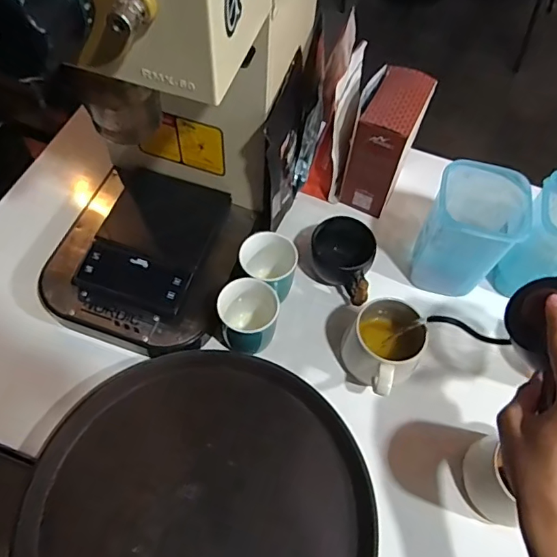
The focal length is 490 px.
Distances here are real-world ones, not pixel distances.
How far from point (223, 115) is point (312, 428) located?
14.12 inches

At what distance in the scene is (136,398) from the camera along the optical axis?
54.7cm

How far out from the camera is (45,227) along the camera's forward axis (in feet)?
2.128

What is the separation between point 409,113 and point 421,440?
1.230 feet

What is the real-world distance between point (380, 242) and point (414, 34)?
195.1cm

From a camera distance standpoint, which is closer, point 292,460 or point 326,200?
point 292,460

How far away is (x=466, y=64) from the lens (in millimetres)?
2086

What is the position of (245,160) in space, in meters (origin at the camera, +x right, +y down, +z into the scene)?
(-0.038, -0.139, 0.581)

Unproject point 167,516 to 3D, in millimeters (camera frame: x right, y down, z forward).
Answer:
(-112, 242, 501)

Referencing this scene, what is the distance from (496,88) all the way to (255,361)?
1903mm

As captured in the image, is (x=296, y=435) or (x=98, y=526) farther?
(x=296, y=435)

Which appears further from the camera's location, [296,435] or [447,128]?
[447,128]

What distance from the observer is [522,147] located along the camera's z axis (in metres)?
2.015

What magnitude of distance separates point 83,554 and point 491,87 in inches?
84.31

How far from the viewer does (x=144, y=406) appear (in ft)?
1.785

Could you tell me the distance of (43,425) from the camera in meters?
0.535

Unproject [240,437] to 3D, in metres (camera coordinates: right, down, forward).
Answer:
(-0.042, 0.176, 0.544)

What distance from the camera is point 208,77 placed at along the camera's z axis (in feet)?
1.105

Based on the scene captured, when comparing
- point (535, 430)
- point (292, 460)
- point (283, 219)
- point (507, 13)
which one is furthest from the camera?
point (507, 13)

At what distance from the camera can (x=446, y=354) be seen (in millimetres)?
606

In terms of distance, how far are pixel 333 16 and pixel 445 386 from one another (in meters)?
2.263

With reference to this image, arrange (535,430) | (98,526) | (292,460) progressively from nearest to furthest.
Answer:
(535,430)
(98,526)
(292,460)

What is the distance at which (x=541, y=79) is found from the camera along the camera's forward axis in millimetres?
2057
